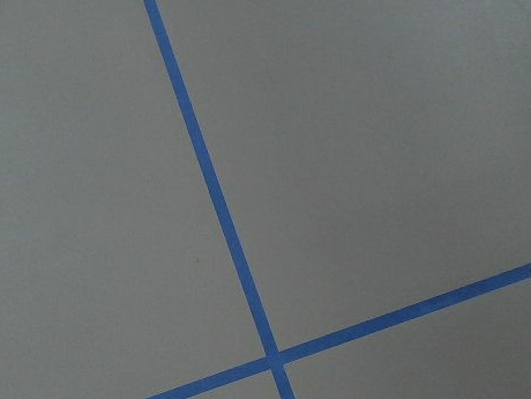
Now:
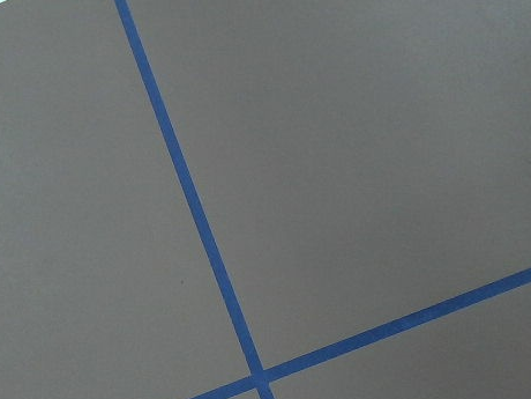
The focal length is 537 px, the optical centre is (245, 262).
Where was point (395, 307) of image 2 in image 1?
[415, 290]
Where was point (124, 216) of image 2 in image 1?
[139, 193]
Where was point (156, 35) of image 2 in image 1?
[176, 8]
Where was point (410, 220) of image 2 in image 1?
[432, 202]
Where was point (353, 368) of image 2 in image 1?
[371, 352]
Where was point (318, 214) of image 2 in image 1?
[338, 195]
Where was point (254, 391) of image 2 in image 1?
[268, 372]
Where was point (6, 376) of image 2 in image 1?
[17, 351]
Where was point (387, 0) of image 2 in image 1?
out of view
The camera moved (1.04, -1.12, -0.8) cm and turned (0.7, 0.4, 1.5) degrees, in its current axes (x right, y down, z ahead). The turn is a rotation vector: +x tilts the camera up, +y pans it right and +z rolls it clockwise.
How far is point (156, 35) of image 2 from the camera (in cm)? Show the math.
Same point in image 1: (176, 8)
Lens distortion: small
With the camera's turn undone = (176, 8) rotated by (-0.7, -0.4, -1.5) degrees = (166, 18)
Shift in y = 18 − 35 = -17 px
Pixels from centre = 18 − 262 = -244 px
Depth = (focal length × move down − pixels from centre × move ahead) ÷ shift = (537 × (-1.12) − (-244) × (-0.8)) ÷ (-17) = (-601.44 − 195.2) ÷ (-17) = -796.64 ÷ (-17) = 46.9 cm
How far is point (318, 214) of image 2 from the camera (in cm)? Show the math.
Same point in image 1: (338, 195)
Lens distortion: small
With the camera's turn undone = (338, 195) rotated by (-0.7, -0.4, -1.5) degrees = (332, 199)
Shift in y = 199 − 214 = -15 px
Pixels from centre = 199 − 262 = -63 px
Depth = (focal length × move down − pixels from centre × move ahead) ÷ shift = (537 × (-1.12) − (-63) × (-0.8)) ÷ (-15) = (-601.44 − 50.4) ÷ (-15) = -651.84 ÷ (-15) = 43.5 cm
